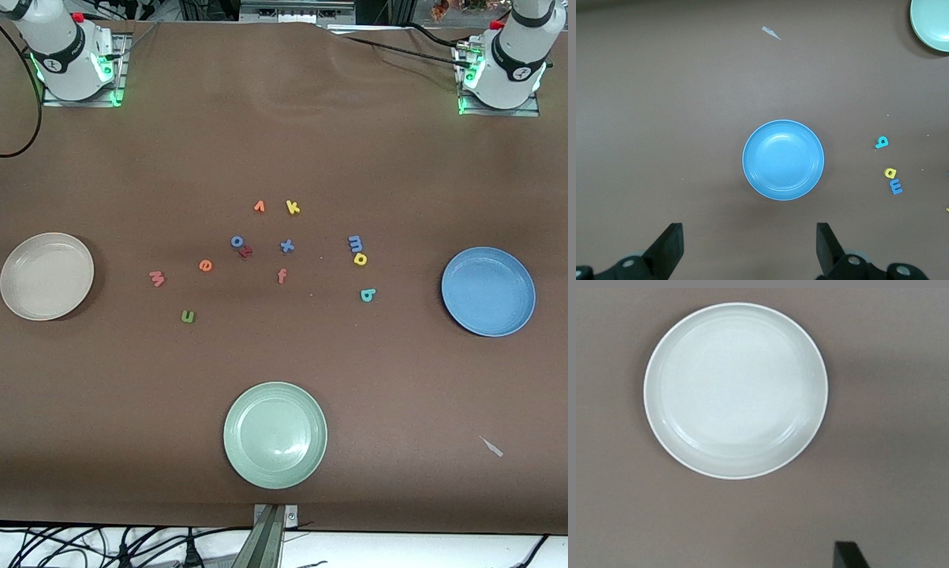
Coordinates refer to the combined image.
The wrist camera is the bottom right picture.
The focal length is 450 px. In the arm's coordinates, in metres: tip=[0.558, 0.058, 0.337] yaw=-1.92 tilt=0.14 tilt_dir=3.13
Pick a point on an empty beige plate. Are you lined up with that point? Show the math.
Empty beige plate: pixel (737, 390)
Going straight down, the gripper lands at: (709, 368)
Gap right in the image ≈ 0.032 m
Gap up in the image ≈ -0.026 m
Image right, in the arm's axes = (cos(yaw), sin(yaw)) = (cos(-1.92), sin(-1.92)) = (-0.342, -0.940)
Image up, in the arm's axes = (-sin(yaw), cos(yaw)) = (0.940, -0.342)
Move = gap right × image right + gap up × image up = 0.032 × (-0.342, -0.940) + (-0.026) × (0.940, -0.342) = (-0.035, -0.021) m
New position = tip + move = (0.558, 0.058) + (-0.035, -0.021) = (0.523, 0.037) m
Distance to move = √((-0.035)² + (-0.021)²) = 0.041 m
Lined up (within 0.02 m)? 0.041 ≥ 0.02, so no
